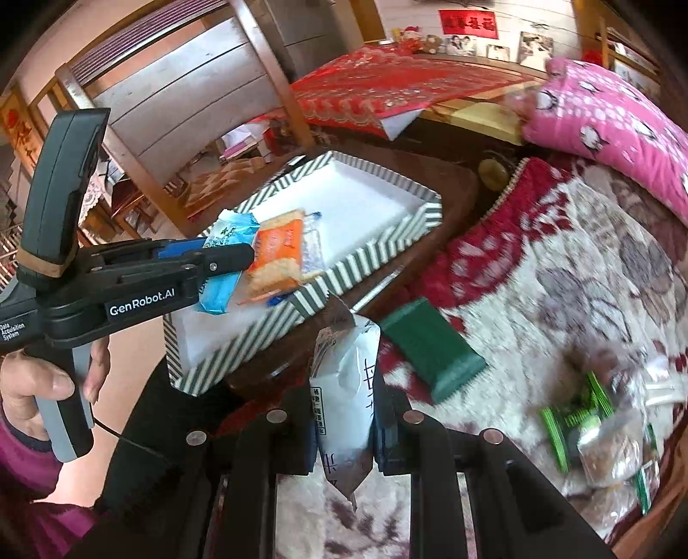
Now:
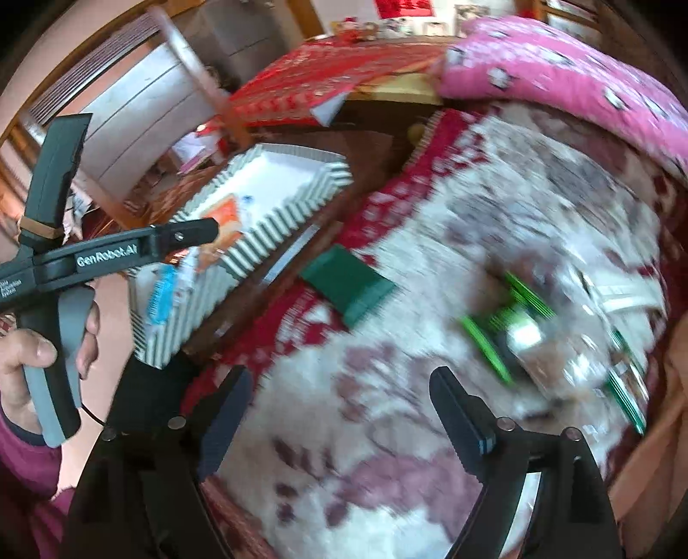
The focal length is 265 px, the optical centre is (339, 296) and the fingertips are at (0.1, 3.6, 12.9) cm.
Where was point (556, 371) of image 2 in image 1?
[606, 468]
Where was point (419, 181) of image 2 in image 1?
[508, 239]
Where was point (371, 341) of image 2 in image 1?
[454, 419]
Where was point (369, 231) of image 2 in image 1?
[457, 288]
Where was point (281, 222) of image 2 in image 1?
[366, 260]
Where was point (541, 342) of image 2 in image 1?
[598, 437]
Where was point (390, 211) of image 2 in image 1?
[480, 270]
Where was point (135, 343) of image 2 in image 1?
[171, 367]
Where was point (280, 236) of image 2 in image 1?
[360, 275]
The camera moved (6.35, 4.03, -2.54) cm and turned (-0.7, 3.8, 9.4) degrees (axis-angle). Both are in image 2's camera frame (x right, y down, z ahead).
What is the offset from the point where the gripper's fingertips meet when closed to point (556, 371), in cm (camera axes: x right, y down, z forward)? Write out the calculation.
Match in image 1: (606, 468)
Lens distortion: too large to triangulate
Estimated depth ≈ 11.7 cm
Right of the camera ≈ 13.3 cm
Down from the camera ≈ 4.6 cm
Offset = (right, down, depth) - fingertips = (13.3, 4.6, 11.7) - (0.1, 3.6, 12.9) = (13.2, 1.0, -1.2) cm
Between the fingers? no
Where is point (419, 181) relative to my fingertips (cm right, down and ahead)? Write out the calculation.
Match in image 1: (508, 239)
Lens distortion: too large to triangulate
Estimated depth ≈ 28.5 cm
Right of the camera ≈ 9.6 cm
Down from the camera ≈ -13.8 cm
Offset = (right, down, depth) - fingertips = (9.6, -13.8, 28.5) - (0.1, 3.6, 12.9) = (9.5, -17.4, 15.6) cm
Between the fingers? no
